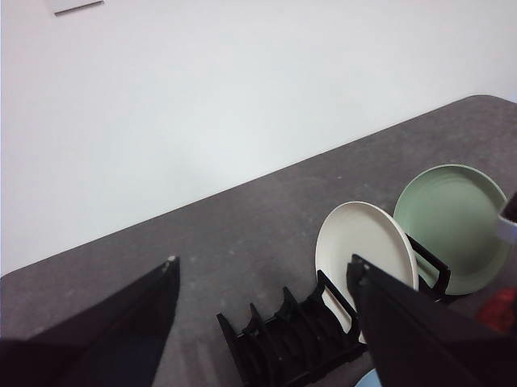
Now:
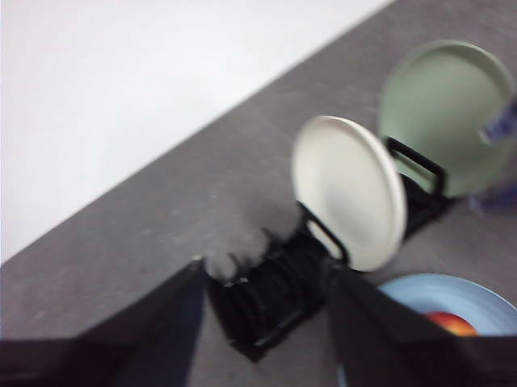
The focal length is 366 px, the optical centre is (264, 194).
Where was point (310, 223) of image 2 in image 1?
[325, 293]
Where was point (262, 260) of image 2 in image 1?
[273, 317]
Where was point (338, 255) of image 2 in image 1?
[348, 328]
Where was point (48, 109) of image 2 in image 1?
[104, 145]
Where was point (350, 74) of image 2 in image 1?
[365, 173]
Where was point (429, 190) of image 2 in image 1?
[430, 283]
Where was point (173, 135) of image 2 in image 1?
[200, 191]
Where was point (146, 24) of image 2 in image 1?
[208, 97]
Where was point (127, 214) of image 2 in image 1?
[143, 253]
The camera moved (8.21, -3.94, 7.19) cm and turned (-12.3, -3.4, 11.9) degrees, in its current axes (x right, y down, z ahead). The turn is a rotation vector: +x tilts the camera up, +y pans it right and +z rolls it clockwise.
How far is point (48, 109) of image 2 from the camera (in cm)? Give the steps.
Same point in image 1: (104, 145)
Lens distortion: small
Without the rotation = (104, 145) rotated by (12.3, 3.4, -11.9) degrees = (108, 98)
Parallax in x = 108 - 48 = 60 px
Pixels from centre = 108 - 264 = -156 px
Depth = (focal length · move right - pixels from centre · move ahead) / parallax = (366 · 8.21 - (-156) · 7.19) / 60 = (3004.86 - (-1121.64)) / 60 = 4126.5 / 60 = 68.8 cm
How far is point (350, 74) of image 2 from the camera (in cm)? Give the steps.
Same point in image 1: (365, 173)
Lens distortion: small
Without the rotation = (365, 173) rotated by (12.3, 3.4, -11.9) degrees = (378, 67)
Parallax in x = 378 - 350 = 28 px
Pixels from centre = 378 - 264 = 114 px
Depth = (focal length · move right - pixels from centre · move ahead) / parallax = (366 · 8.21 - 114 · 7.19) / 28 = (3004.86 - 819.66) / 28 = 2185.2 / 28 = 78.0 cm
